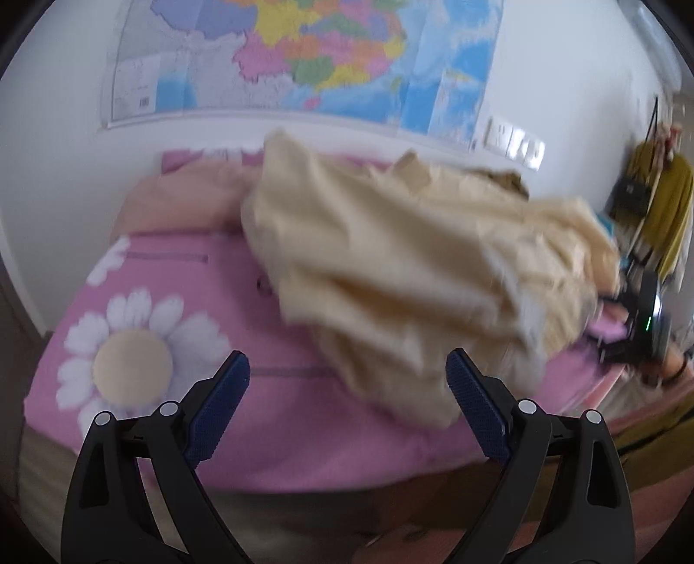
How far back from the lens is the pink blanket at (143, 278) (centimeters)?
22.7

What's the straight distance from the pink blanket at (143, 278) over to the surface at (234, 378) (centimeters)?
22.6

I'm trying to figure out if the surface at (205, 453) or the surface at (394, 235) is closer to the camera. Which?
surface at (205, 453)

Check whether the surface at (234, 378) lies at a greater depth than the surface at (557, 316).
No.

From where this photo was taken, how far away is the surface at (538, 159) (centimeters)?
61.8

What's the depth of the surface at (365, 278) in this frame (centimeters)?
15.8

Let me know the depth of the surface at (236, 361). Measure in centimeters.
9.4

